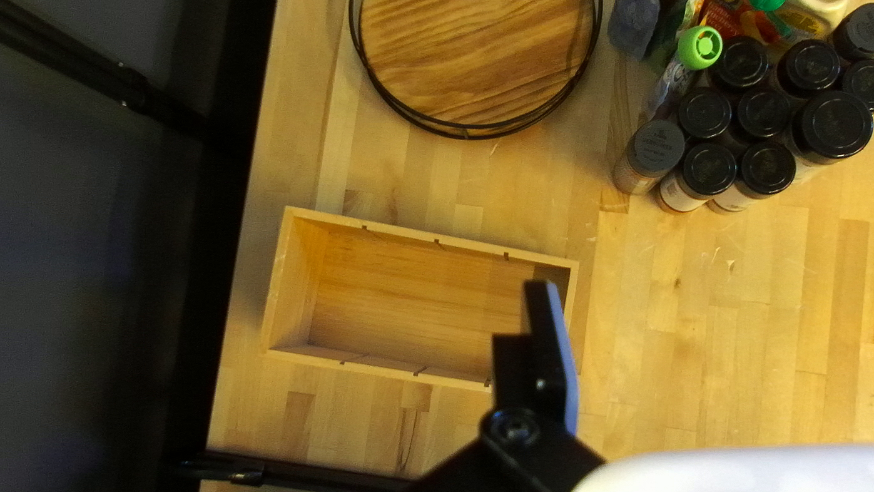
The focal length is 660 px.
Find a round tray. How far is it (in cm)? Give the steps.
Location: (474, 5)
Edge pixels: (349, 23), (600, 23)
Span in the image = 600 - 349 = 251 px
Actual span ≈ 24.9 cm
Distance from the camera = focal length * actual span / span in the image = 660 * 24.9 / 251 = 65.5 cm
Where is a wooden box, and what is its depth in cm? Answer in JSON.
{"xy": [395, 297], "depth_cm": 63.9}
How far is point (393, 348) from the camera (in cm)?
63.5
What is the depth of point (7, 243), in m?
0.57
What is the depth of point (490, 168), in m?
0.65
